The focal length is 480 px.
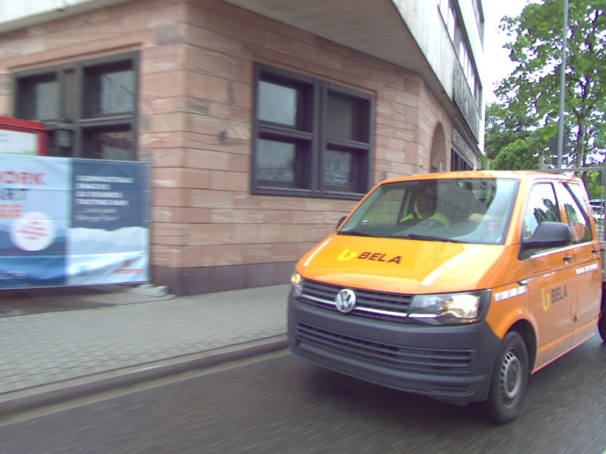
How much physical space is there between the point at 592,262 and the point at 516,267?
5.61 feet

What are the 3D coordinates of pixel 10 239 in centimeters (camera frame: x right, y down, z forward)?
(-401, 17, 625)

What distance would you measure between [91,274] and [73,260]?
341mm

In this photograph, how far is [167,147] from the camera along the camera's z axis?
23.6 ft

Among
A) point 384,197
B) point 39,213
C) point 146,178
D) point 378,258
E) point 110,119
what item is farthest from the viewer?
point 110,119

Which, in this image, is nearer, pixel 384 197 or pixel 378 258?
pixel 378 258

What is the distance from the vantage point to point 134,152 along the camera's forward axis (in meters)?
7.46

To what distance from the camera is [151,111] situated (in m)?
7.31

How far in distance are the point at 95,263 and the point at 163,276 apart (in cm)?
103

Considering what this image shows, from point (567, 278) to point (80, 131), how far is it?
737cm

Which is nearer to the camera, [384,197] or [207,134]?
[384,197]

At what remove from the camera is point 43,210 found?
6.46 meters

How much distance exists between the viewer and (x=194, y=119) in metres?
7.20

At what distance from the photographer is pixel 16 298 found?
6449 mm

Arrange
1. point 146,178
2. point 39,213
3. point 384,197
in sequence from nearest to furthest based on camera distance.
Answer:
point 384,197 < point 39,213 < point 146,178

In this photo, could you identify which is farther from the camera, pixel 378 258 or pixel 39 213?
pixel 39 213

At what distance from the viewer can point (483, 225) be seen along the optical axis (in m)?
4.11

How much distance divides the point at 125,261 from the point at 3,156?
257 cm

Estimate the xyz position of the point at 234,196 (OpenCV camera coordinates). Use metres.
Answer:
(-1.13, -0.48, 7.81)

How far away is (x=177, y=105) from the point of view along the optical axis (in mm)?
7119

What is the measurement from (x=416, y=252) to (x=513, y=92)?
21.0 meters

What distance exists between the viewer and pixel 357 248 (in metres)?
4.28

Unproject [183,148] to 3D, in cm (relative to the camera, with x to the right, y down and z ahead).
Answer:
(-181, -115, 710)
